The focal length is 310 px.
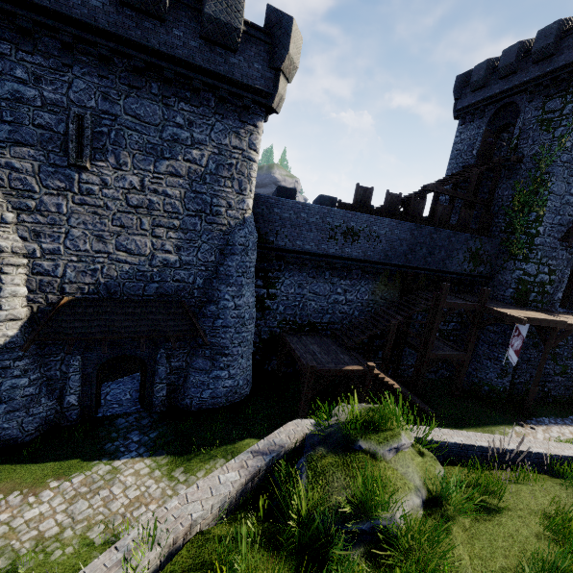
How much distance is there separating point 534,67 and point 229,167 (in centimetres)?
2142

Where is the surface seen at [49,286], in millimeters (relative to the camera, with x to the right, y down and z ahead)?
(-8642, 5, 11369)

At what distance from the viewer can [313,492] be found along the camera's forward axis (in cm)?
505

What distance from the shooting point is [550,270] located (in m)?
19.6

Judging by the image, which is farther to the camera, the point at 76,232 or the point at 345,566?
the point at 76,232

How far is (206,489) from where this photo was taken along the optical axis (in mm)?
5180

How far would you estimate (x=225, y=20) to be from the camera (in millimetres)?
10710

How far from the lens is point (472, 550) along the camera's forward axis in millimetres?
4788

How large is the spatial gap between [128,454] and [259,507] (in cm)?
869

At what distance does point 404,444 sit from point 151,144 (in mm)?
12492

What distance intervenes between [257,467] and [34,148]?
11.9 m

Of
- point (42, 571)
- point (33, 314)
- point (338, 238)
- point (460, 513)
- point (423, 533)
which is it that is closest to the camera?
point (423, 533)

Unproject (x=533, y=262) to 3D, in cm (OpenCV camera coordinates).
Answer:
(1561, -151, 1920)

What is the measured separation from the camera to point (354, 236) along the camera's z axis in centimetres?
1752

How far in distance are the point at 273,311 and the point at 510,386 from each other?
16.1m

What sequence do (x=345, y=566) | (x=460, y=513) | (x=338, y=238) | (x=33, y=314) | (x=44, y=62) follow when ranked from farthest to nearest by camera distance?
(x=338, y=238) > (x=33, y=314) > (x=44, y=62) > (x=460, y=513) > (x=345, y=566)

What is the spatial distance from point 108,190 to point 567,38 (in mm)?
26199

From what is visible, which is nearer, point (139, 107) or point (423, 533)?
point (423, 533)

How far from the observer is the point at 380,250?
59.9ft

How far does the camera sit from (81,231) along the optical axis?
37.2ft

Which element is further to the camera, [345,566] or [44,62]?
[44,62]

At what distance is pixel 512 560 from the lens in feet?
15.6

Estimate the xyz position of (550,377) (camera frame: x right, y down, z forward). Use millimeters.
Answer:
(17687, 6067, 20431)
